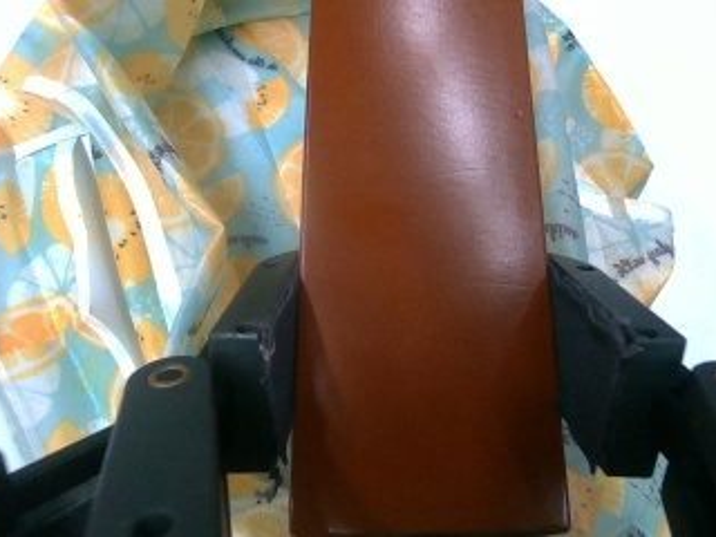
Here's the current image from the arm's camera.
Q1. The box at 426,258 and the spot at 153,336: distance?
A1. 13.3 cm

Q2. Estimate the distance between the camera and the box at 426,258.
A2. 8.3 cm

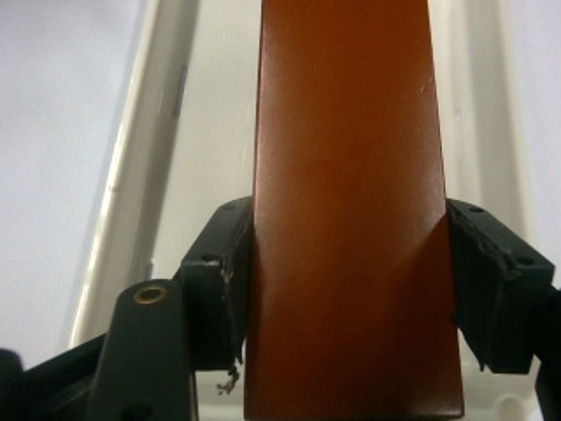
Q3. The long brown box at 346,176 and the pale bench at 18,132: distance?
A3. 19.6 cm

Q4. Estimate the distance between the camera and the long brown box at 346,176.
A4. 8.4 cm

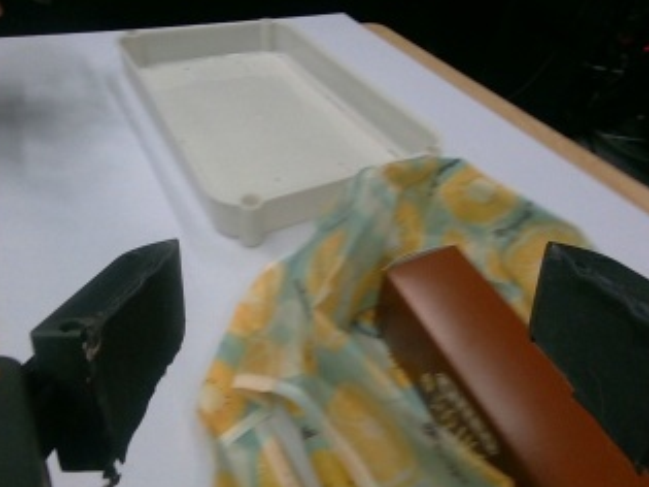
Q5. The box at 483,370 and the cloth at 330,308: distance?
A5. 7.4 cm

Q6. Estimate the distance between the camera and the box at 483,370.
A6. 20.2 cm

